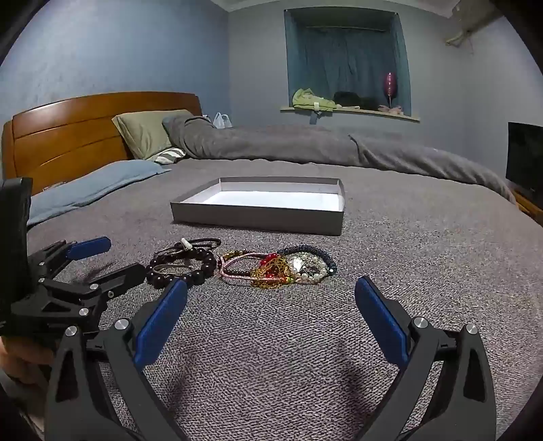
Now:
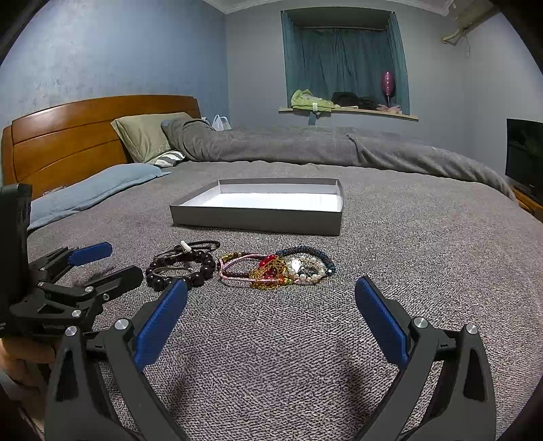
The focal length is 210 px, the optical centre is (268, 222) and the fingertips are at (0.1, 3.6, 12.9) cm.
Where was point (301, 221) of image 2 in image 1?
[303, 220]
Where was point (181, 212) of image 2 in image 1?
[182, 209]
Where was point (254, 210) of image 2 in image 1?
[255, 209]
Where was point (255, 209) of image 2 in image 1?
[256, 207]
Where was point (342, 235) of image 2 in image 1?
[343, 234]
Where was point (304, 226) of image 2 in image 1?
[306, 225]
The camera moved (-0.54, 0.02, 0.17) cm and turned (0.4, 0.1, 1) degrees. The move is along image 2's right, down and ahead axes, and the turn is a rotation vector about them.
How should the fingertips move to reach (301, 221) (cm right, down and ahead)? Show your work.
Same point in image 1: (303, 220)
Lens distortion: small
Without the rotation = (303, 220) rotated by (-0.4, -0.1, -1) degrees = (303, 221)
Disparity in x = 303 - 301 = 2 px, too small to triangulate
Estimated depth: about 28.5 cm
Right of the camera = (x - centre x) * depth / focal length = (301 - 268) * 28.5 / 210 = 4.5 cm
Down from the camera = (y - centre y) * depth / focal length = (221 - 222) * 28.5 / 210 = -0.1 cm
Offset = (right, down, depth) - fingertips = (4.5, -0.1, 28.5) - (0.1, 3.6, 12.9) = (4.4, -3.7, 15.6) cm
Is that point where the fingertips would close? no
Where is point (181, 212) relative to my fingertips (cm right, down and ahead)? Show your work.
Same point in image 1: (182, 209)
Lens distortion: small
Without the rotation = (182, 209) rotated by (-0.4, -0.1, -1) degrees = (181, 212)
Disparity in x = 181 - 181 = 0 px, too small to triangulate
Estimated depth: about 34.3 cm
Right of the camera: about -15.2 cm
Down from the camera: about -1.8 cm
Offset = (right, down, depth) - fingertips = (-15.2, -1.8, 34.3) - (0.1, 3.6, 12.9) = (-15.3, -5.4, 21.4) cm
Is that point where the fingertips would close? no
